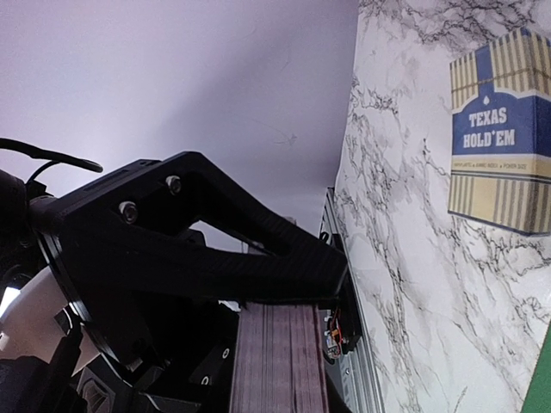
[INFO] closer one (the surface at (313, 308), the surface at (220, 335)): the surface at (313, 308)
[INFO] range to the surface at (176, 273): 7 cm
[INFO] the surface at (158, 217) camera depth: 10 cm
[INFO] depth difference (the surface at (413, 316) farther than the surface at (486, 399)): 11 cm
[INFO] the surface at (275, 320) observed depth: 8 cm
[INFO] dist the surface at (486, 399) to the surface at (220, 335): 15 cm
